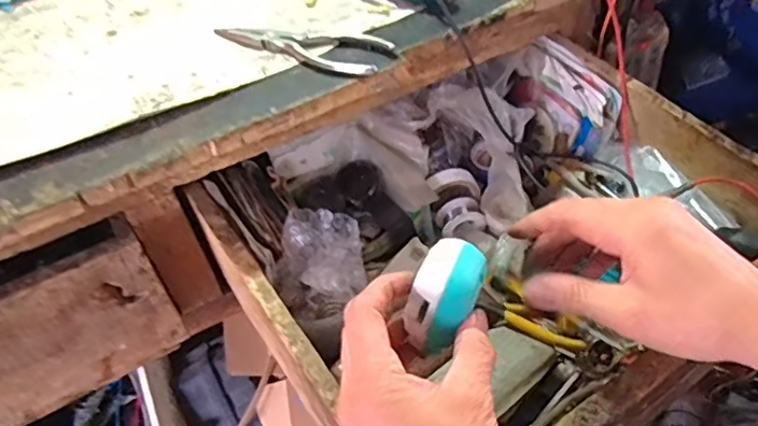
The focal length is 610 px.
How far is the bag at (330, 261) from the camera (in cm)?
49.6
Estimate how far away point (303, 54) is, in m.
0.481
